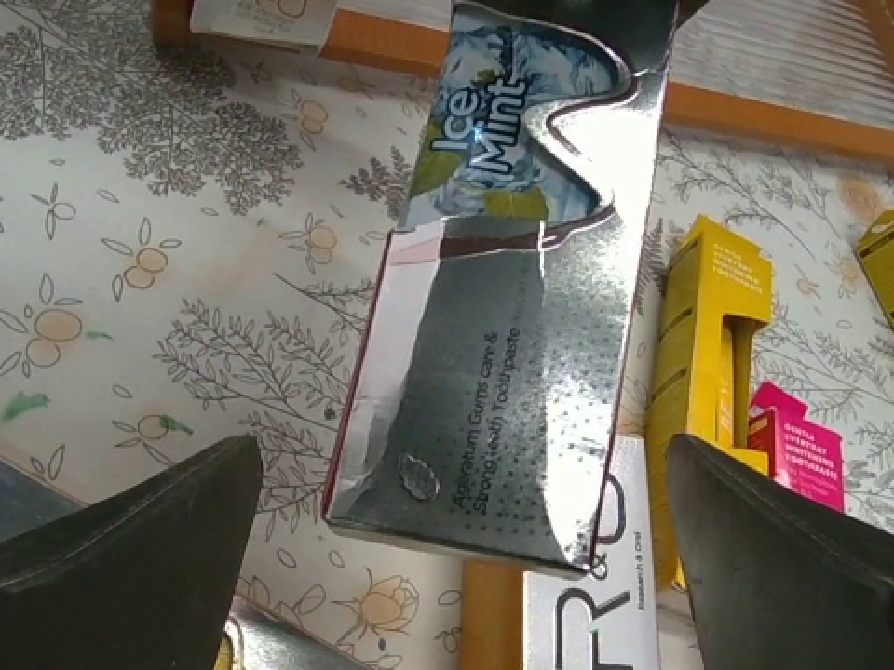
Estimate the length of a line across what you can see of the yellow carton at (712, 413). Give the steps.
Real size ≈ 4.2 cm
Edge pixels: (649, 412), (748, 415)
Size in the image = √((748 − 649)² + (415 − 412)²) = 99 px
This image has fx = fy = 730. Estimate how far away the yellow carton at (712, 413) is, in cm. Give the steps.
Depth = focal length × real size / size in the image = 730 × 4.2 / 99 = 31.0 cm
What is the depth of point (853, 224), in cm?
42.4
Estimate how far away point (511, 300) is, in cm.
12.6
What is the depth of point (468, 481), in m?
0.118
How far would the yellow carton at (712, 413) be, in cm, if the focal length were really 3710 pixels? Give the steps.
Depth = focal length × real size / size in the image = 3710 × 4.2 / 99 = 157.4 cm
